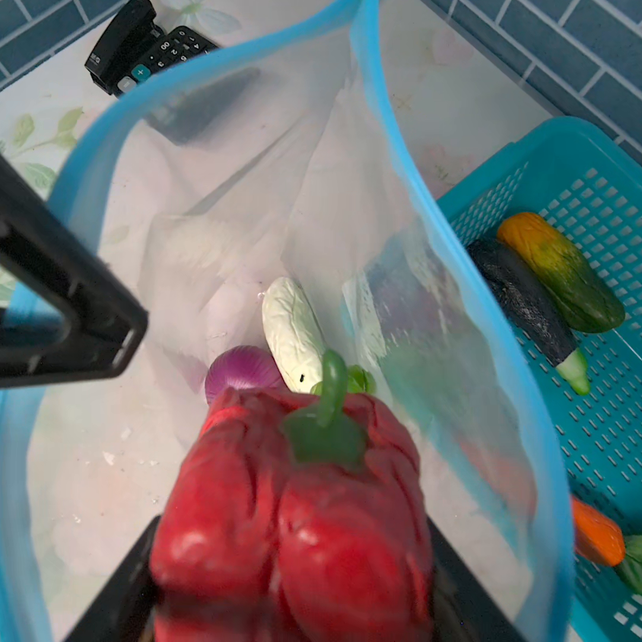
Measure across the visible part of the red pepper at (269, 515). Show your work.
Physical size ≈ 4.9 cm
Endpoints: (163, 515), (425, 515)
Size in the image = 425 - 163 = 262 px
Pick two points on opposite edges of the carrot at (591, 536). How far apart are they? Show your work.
Physical size ≈ 3.6 cm
Endpoints: (581, 555), (604, 515)
Size in the image = sqrt((604 - 581)^2 + (555 - 515)^2) = 46 px
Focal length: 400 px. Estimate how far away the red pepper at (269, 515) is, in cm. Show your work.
Distance = focal length * physical size / size in the image = 400 * 4.9 / 262 = 7.5 cm
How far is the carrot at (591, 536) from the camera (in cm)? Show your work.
Distance = focal length * physical size / size in the image = 400 * 3.6 / 46 = 31.3 cm
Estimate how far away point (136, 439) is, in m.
0.380
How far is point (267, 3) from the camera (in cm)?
50.7
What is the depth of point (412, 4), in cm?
50.1
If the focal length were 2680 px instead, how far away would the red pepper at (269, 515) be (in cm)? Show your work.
Distance = focal length * physical size / size in the image = 2680 * 4.9 / 262 = 50.1 cm
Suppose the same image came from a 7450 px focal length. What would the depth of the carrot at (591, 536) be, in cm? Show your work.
Distance = focal length * physical size / size in the image = 7450 * 3.6 / 46 = 583.0 cm
